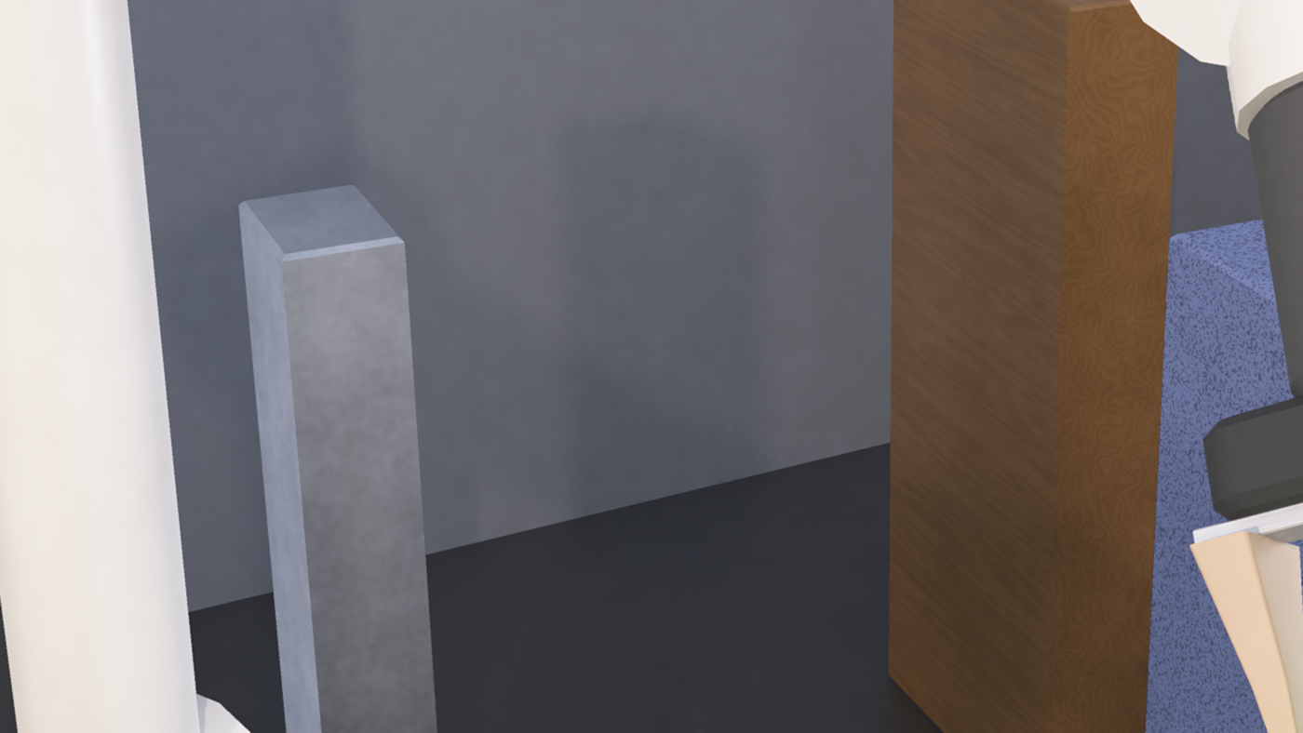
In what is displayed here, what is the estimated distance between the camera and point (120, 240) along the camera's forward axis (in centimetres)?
96.8

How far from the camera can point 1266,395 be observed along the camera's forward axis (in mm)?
1939

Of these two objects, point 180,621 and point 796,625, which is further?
point 796,625

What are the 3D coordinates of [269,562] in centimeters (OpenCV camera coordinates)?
(-49.5, 25.4, 363.5)

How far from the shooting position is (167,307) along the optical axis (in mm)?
3446

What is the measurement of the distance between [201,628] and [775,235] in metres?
0.933

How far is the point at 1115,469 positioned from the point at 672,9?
3.310 ft

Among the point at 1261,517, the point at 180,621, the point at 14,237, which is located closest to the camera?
the point at 1261,517

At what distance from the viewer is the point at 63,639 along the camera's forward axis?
39.92 inches

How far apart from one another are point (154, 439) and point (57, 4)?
0.167m

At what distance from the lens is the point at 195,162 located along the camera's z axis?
3397mm

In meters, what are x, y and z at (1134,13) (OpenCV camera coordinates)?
(0.469, -0.343, 2.726)

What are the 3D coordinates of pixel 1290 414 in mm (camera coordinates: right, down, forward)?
(167, 13, 733)

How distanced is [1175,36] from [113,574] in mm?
444

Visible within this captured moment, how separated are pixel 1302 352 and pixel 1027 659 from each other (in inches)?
92.01

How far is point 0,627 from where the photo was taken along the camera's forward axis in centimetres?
235.1

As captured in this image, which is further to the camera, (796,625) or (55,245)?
(796,625)

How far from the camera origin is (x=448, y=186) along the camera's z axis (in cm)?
356.2

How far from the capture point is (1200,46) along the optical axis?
76.6cm

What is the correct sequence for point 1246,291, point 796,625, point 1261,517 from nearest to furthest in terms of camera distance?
point 1261,517
point 1246,291
point 796,625

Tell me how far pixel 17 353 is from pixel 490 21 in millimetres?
2574

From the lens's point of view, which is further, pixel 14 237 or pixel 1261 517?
pixel 14 237

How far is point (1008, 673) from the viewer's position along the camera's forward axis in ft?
10.100
